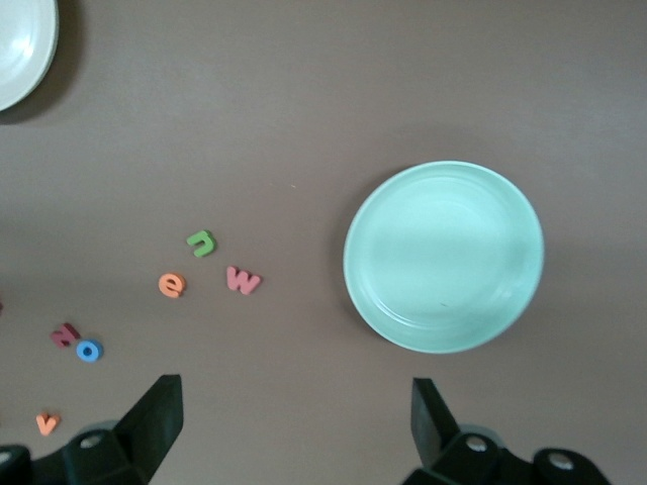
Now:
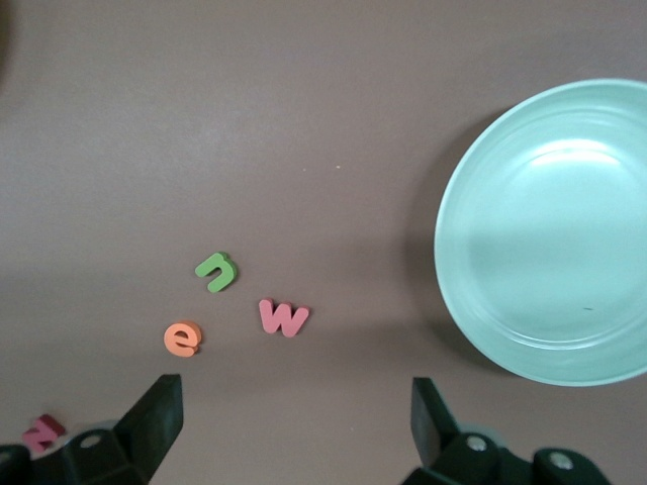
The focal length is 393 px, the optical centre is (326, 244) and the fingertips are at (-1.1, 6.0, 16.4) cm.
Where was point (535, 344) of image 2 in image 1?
[405, 322]
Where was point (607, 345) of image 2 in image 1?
[450, 329]
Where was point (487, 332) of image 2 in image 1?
[373, 310]
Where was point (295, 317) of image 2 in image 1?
[250, 281]
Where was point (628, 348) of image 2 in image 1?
[463, 333]
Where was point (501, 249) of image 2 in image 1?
[391, 255]
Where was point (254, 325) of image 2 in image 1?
[221, 283]
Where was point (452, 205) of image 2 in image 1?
[361, 223]
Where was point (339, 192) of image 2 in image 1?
[291, 203]
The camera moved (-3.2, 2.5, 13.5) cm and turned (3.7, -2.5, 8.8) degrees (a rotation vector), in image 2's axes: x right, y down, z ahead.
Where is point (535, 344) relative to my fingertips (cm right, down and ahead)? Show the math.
Same point in image 1: (405, 322)
Lens distortion: small
Without the rotation = (405, 322) rotated by (-3.7, 2.5, -8.8) degrees = (438, 335)
Parallax in x = 438 − 535 = -97 px
Pixels from centre = 438 − 326 = 112 px
Depth = (focal length × move right − pixels from centre × move ahead) / parallax = (393 × (-3.2) − 112 × 13.5) / (-97) = (-1257.6 − 1512) / (-97) = -2769.6 / (-97) = 28.6 cm
Right of the camera ≈ 15.4 cm
Down from the camera ≈ 7.4 cm
Offset = (right, down, depth) − fingertips = (15.4, 7.4, 28.6) − (-1.1, 6.0, 16.4) = (16.5, 1.4, 12.2) cm
Would the fingertips close on that exact spot? no
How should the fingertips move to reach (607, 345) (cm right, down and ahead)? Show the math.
Same point in image 1: (450, 329)
Lens distortion: small
Without the rotation = (450, 329) rotated by (-3.7, 2.5, -8.8) degrees = (485, 335)
Parallax in x = 485 − 607 = -122 px
Pixels from centre = 485 − 326 = 159 px
Depth = (focal length × move right − pixels from centre × move ahead) / parallax = (393 × (-3.2) − 159 × 13.5) / (-122) = (-1257.6 − 2146.5) / (-122) = -3404.1 / (-122) = 27.9 cm
Right of the camera ≈ 20.2 cm
Down from the camera ≈ 7.3 cm
Offset = (right, down, depth) − fingertips = (20.2, 7.3, 27.9) − (-1.1, 6.0, 16.4) = (21.3, 1.3, 11.5) cm
Would the fingertips close on that exact spot? no
